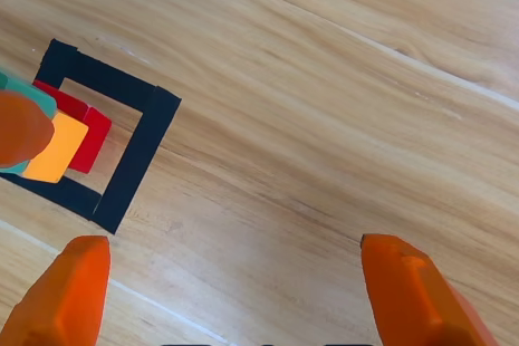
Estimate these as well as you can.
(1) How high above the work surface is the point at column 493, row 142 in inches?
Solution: 0.0
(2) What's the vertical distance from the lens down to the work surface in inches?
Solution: 11.4
